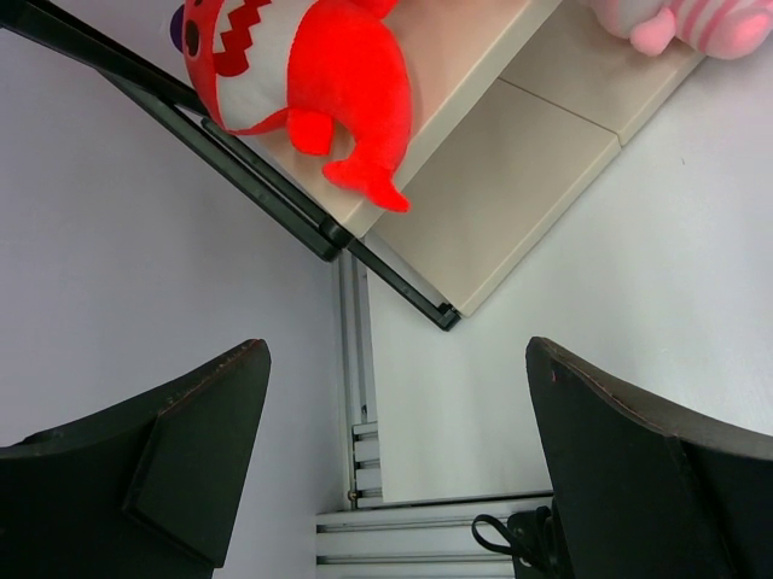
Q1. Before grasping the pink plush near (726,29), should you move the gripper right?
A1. Yes

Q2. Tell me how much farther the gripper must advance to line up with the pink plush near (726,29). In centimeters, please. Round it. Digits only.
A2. 34

